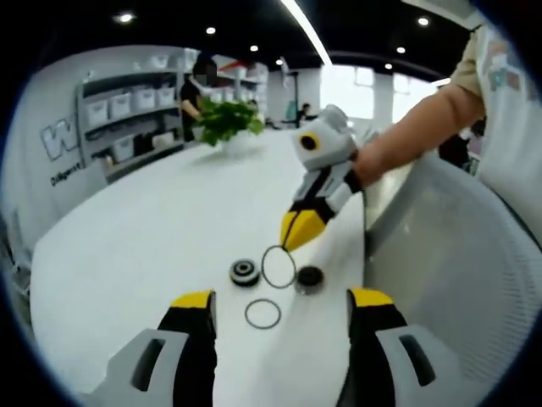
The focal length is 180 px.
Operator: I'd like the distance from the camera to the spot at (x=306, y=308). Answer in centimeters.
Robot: Approximately 20 centimeters.
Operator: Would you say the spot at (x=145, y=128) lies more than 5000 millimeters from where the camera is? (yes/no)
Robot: No.
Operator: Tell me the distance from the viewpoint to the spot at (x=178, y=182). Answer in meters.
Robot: Approximately 0.59 meters.
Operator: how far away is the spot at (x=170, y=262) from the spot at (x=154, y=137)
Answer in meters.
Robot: Approximately 2.33 meters.
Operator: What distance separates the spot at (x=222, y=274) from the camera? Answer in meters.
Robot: Approximately 0.25 meters.
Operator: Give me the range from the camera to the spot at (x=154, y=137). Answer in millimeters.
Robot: Approximately 1816 millimeters.
